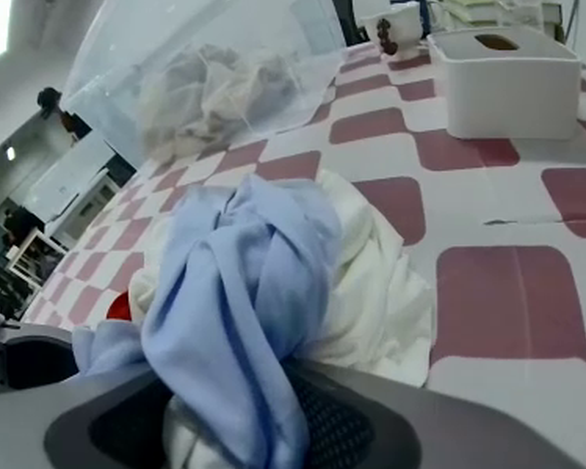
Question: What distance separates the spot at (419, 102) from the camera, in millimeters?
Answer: The camera sees the spot at (419, 102) at a depth of 254 millimeters.

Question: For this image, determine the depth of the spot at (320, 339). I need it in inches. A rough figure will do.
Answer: Seen from the camera, the spot at (320, 339) lies at a depth of 4 inches.

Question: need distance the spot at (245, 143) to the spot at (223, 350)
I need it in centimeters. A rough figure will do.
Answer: The spot at (245, 143) and the spot at (223, 350) sit about 35 centimeters from each other.

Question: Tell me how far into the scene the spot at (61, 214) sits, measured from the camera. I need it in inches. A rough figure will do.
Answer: The distance between the lens and the spot at (61, 214) is 41 inches.

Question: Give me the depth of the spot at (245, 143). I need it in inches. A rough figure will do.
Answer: The spot at (245, 143) lies at roughly 15 inches from the camera.

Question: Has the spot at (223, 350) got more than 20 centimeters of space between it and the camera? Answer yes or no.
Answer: No.

